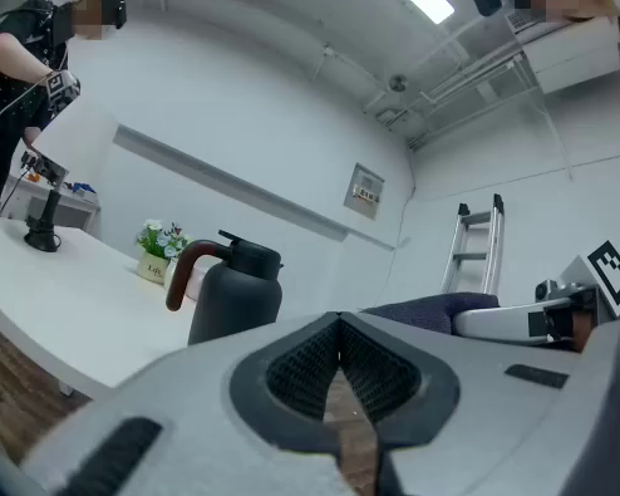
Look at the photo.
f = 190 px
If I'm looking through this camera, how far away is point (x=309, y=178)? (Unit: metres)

Depth: 1.847 m.

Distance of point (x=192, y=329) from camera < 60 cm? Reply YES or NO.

YES

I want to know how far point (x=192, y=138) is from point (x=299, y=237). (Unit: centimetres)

~139.5 cm

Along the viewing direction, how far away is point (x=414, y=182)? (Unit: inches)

Looks like 91.6 in.

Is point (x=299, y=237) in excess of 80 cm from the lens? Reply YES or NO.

YES

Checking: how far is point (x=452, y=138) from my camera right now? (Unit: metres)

It's roughly 1.827 m from the lens.

